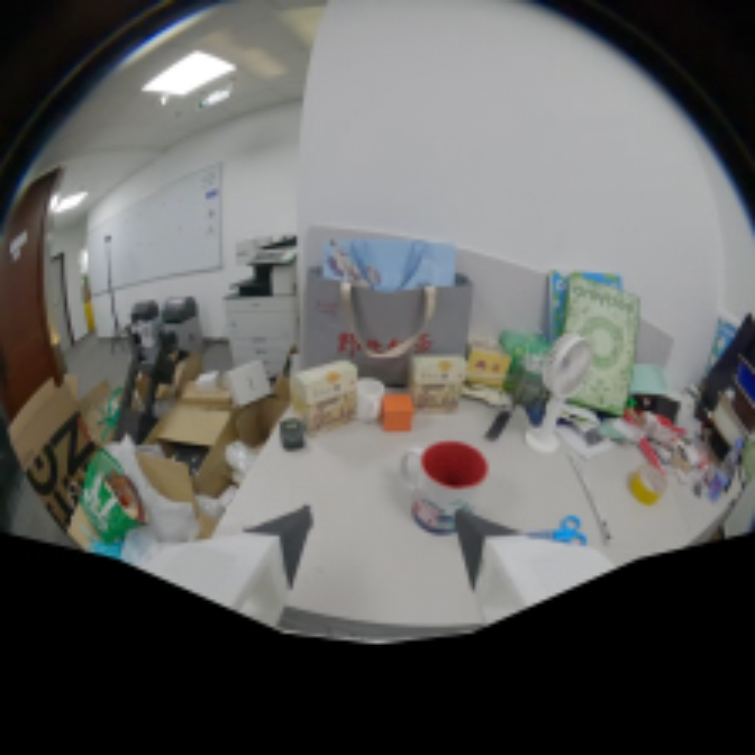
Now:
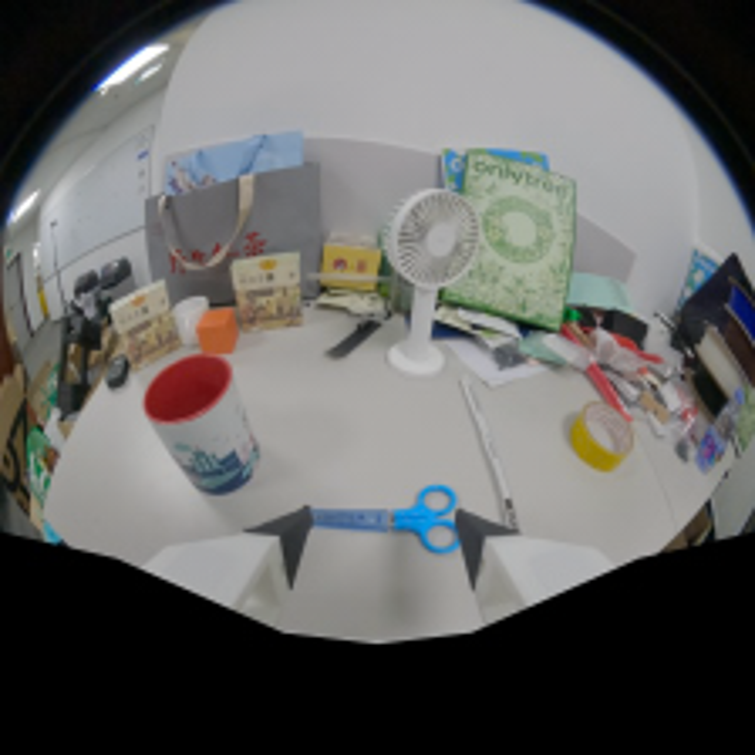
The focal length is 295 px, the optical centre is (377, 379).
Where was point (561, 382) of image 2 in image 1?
[623, 452]
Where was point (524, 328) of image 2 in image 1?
[600, 415]
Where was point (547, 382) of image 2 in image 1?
[616, 453]
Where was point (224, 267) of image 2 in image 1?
[398, 359]
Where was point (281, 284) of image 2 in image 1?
[451, 382]
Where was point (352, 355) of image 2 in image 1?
[501, 438]
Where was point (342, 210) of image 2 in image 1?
[474, 315]
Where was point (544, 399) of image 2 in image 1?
[615, 465]
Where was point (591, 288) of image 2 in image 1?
[642, 377]
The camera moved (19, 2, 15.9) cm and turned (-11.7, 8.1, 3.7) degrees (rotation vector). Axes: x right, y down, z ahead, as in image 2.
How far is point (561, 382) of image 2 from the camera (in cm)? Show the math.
In image 1: (623, 452)
Lens distortion: too large to triangulate
Depth ~ 36.2 cm
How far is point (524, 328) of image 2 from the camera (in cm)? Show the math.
In image 1: (600, 415)
Lens distortion: too large to triangulate
Depth ~ 45.6 cm
